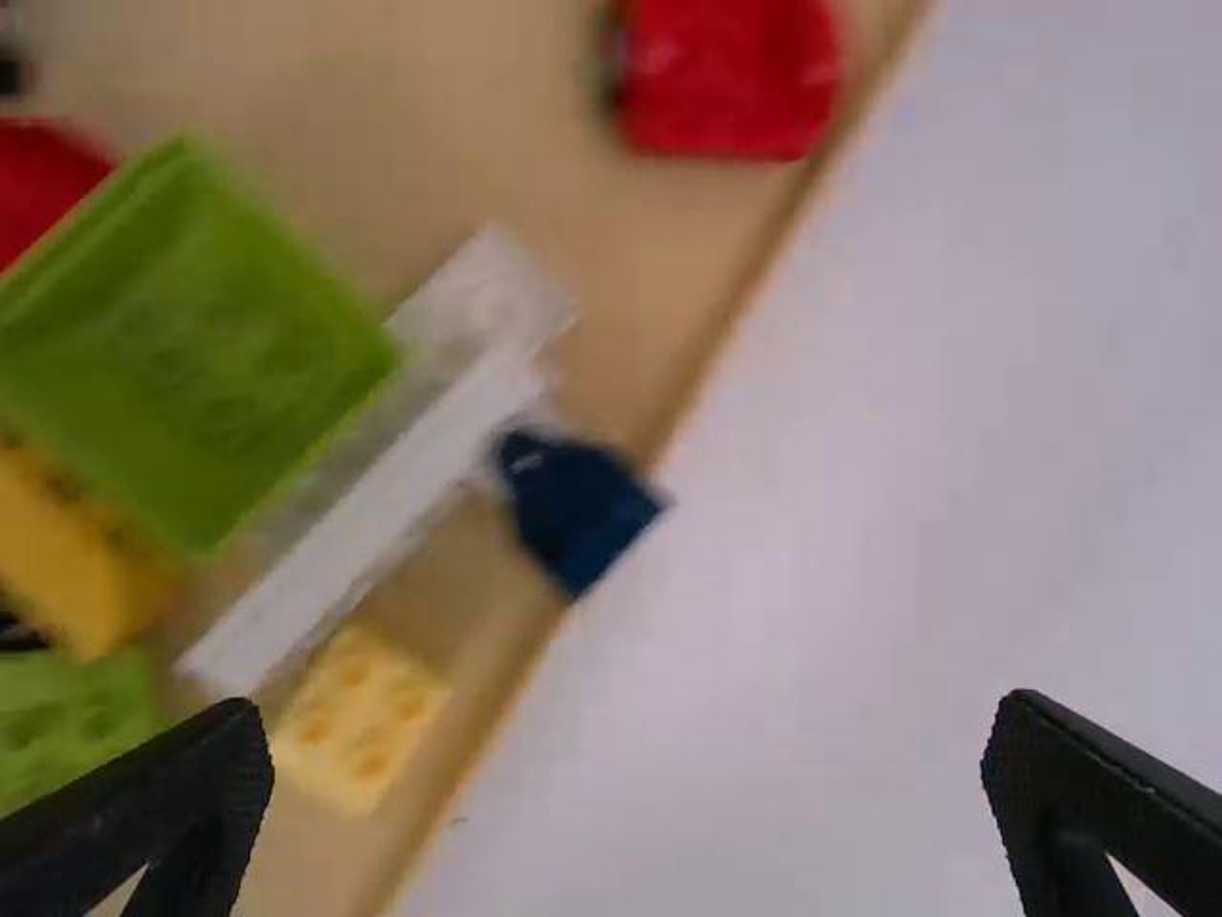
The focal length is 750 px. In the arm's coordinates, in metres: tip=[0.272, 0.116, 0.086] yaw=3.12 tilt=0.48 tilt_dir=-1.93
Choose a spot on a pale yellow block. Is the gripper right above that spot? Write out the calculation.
Pale yellow block: pixel (359, 719)
Going straight down, the gripper lands at: (559, 586)
Offset right in the picture ≈ -0.051 m
Offset up in the picture ≈ -0.029 m
Picture right, in the arm's axes = (cos(yaw), sin(yaw)) = (cos(3.12), sin(3.12)) = (-1.000, 0.022)
Picture up, in the arm's axes = (-sin(yaw), cos(yaw)) = (-0.022, -1.000)
Move = offset right * picture right + offset up * picture up = -0.051 * (-1.000, 0.022) + (-0.029) * (-0.022, -1.000) = (0.052, 0.028) m
Target = tip + move = (0.272, 0.116) + (0.052, 0.028) = (0.324, 0.144) m
Length of the move = sqrt(0.052^2 + 0.028^2) = 0.059 m
Lined up (within 0.02 m)? 0.059 >= 0.02, so no
